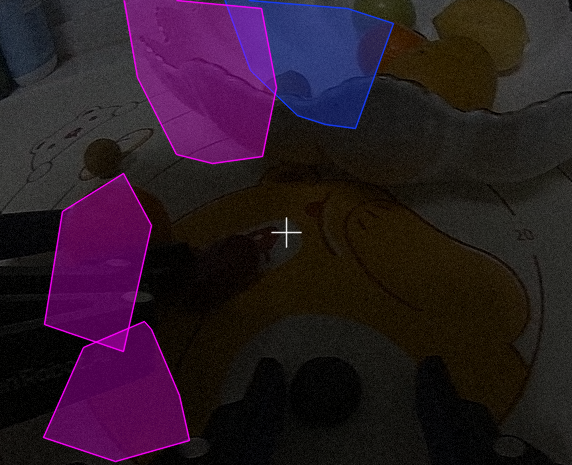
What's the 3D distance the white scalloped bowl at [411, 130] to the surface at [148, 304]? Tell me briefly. Approximately 8.8 centimeters.
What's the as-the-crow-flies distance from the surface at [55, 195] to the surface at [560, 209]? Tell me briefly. Looks like 27.4 centimeters.
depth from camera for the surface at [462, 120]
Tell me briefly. Depth: 11.2 centimeters.
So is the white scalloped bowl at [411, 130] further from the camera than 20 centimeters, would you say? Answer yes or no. no
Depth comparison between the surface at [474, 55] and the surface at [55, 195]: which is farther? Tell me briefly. Probably the surface at [55, 195].
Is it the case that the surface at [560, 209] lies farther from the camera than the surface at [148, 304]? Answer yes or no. yes
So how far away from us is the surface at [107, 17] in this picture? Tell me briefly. I'd say 40.4 centimeters.
